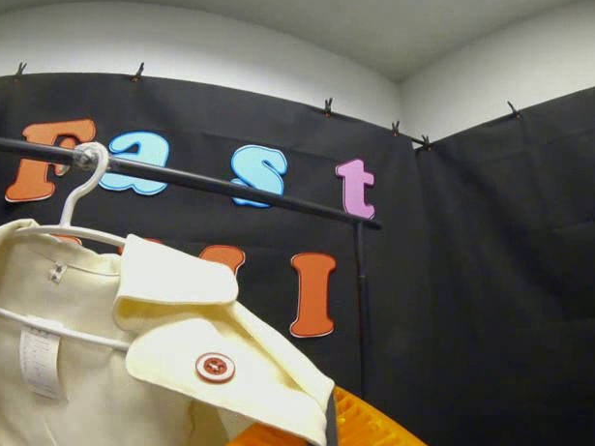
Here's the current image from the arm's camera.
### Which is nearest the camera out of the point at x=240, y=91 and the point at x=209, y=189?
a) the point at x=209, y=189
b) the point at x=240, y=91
a)

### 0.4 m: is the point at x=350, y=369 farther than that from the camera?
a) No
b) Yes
b)

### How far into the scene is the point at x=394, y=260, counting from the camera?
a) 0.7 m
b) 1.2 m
b)

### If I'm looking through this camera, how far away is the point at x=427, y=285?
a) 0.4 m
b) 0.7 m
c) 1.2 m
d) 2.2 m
c)

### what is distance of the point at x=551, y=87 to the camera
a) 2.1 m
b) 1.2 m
b)

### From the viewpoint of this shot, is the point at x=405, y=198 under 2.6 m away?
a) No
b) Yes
b)

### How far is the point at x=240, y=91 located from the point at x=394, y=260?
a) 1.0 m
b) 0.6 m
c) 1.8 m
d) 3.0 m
a)

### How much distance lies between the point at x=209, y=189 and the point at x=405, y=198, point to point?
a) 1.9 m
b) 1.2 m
b)

